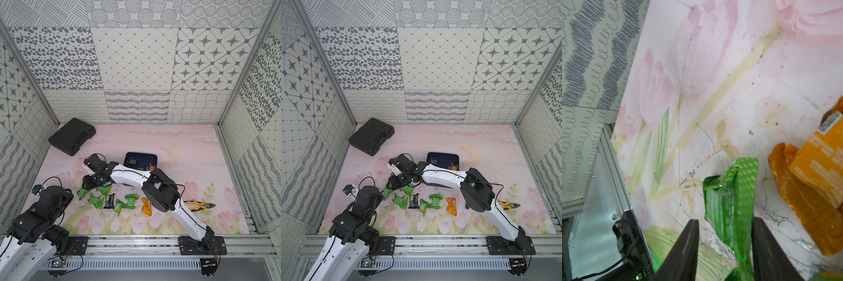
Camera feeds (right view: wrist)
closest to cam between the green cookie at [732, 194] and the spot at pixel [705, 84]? The green cookie at [732, 194]
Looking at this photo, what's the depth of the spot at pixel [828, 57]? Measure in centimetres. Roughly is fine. Roughly 9 centimetres
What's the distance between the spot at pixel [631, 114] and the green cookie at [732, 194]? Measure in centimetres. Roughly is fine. Roughly 26 centimetres
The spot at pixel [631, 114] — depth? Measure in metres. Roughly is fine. Roughly 0.31 metres
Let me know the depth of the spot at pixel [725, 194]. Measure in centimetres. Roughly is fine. Roughly 11 centimetres
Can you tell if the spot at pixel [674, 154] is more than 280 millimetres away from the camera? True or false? False
